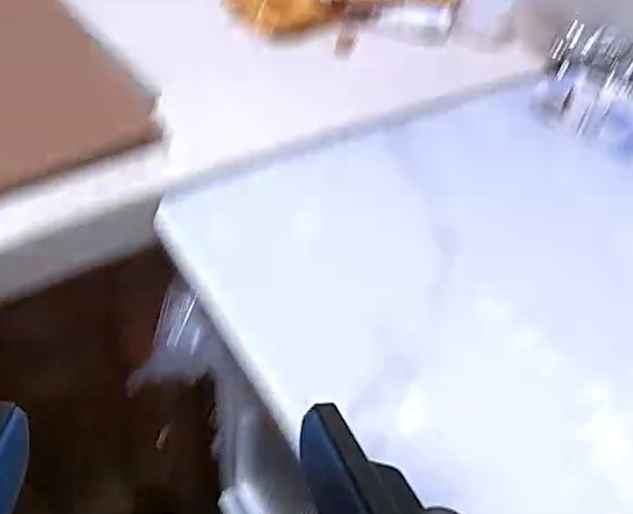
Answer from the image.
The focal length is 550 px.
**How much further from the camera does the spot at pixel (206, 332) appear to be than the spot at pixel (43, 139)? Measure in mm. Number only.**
48

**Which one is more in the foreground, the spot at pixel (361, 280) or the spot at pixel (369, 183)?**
spot at pixel (361, 280)

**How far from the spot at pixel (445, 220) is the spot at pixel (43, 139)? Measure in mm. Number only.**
234

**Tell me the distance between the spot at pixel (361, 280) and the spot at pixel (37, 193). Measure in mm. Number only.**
178

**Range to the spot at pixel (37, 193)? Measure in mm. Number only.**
270

